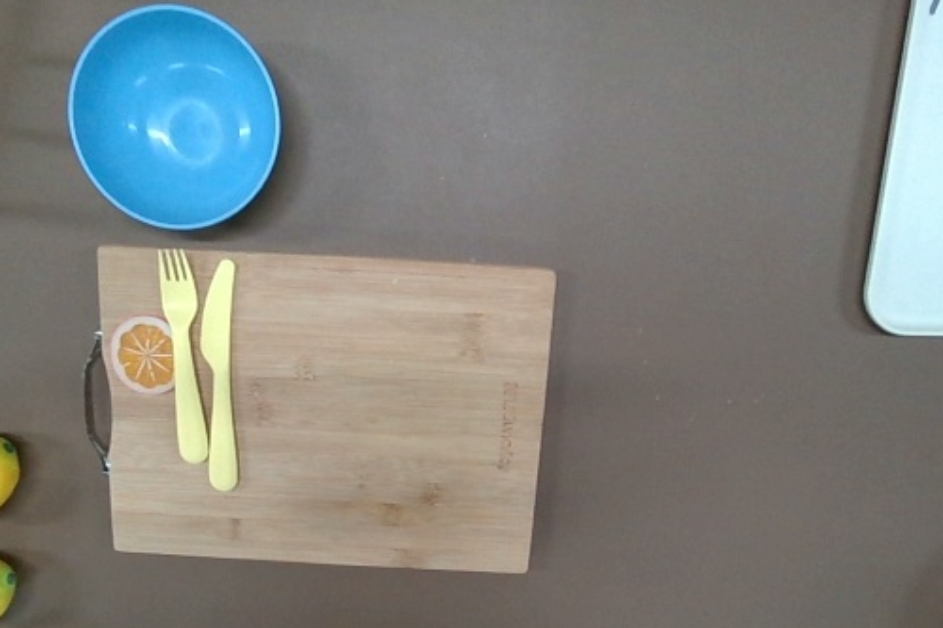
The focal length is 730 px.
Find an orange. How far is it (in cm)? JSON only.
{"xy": [142, 347], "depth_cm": 53.1}
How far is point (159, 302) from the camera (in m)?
0.525
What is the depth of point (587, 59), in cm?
49.7
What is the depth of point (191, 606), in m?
0.598
